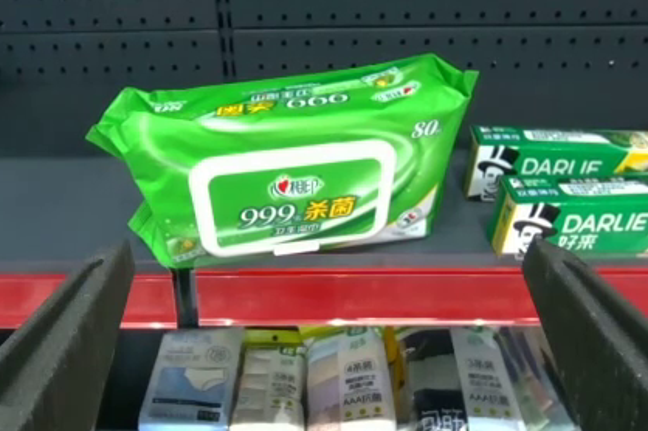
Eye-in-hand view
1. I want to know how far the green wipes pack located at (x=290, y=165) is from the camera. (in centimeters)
roughly 29.5cm
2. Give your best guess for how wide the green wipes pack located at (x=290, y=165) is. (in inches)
roughly 4.3in
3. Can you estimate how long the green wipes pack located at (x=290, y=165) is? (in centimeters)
roughly 18.7cm
